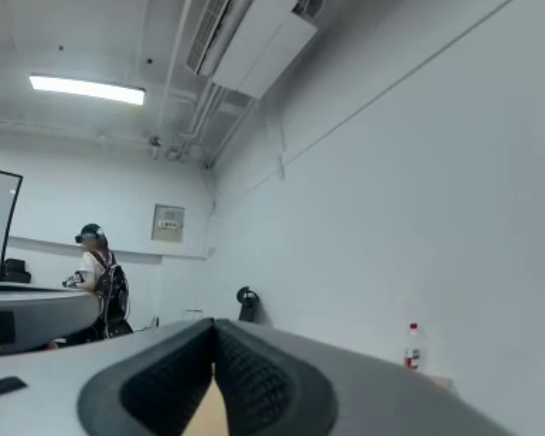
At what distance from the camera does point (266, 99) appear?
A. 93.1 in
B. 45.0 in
A.
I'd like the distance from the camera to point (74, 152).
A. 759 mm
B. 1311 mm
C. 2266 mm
C.
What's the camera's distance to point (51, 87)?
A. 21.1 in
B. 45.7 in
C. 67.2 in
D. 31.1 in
B.
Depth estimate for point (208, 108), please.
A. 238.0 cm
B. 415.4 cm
A.
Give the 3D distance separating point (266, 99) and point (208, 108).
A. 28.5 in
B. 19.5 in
A.
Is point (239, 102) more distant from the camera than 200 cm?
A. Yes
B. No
A.
